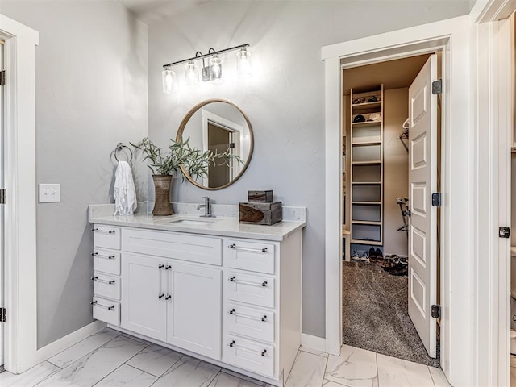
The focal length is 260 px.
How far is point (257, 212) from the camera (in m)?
1.740
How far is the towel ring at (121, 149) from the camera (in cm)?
222.1
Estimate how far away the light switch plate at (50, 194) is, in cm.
174.0
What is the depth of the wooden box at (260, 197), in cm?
181.8
